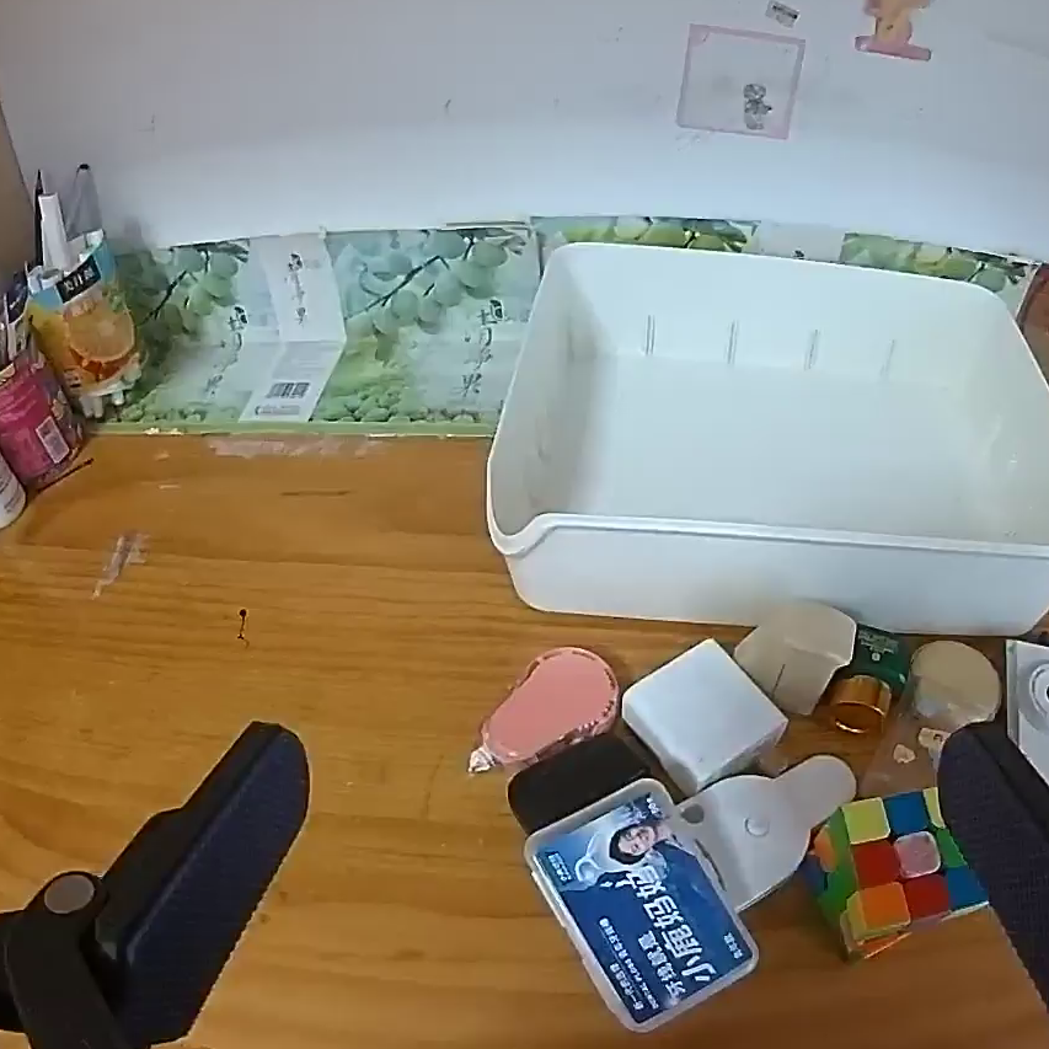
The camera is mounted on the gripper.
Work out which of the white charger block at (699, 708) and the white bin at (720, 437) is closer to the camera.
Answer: The white charger block, by the look of it.
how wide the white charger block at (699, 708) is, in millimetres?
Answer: 55 mm
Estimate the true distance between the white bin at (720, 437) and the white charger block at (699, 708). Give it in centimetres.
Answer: They're about 21.1 cm apart.
